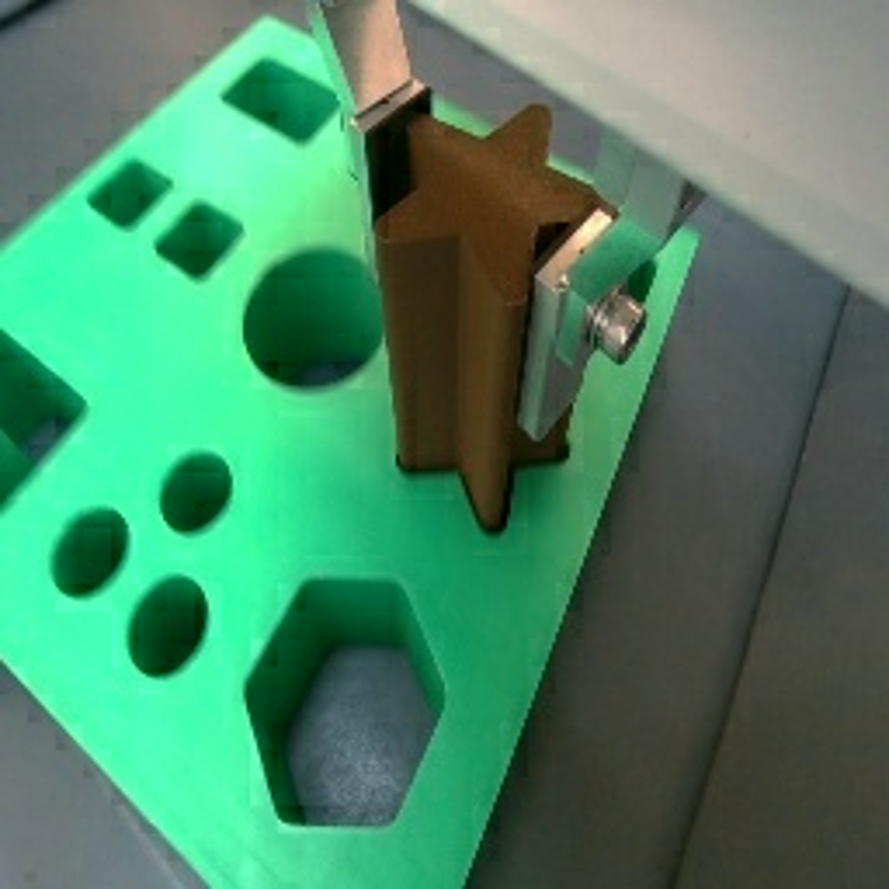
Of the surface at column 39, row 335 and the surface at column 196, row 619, the surface at column 196, row 619 is lower.
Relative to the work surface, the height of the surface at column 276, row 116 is 2.9 cm.
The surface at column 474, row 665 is 5.1 cm above the work surface.
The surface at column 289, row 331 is 2.4 cm above the work surface.
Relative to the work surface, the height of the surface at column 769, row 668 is 1.9 cm.
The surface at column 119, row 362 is 5.2 cm above the work surface.
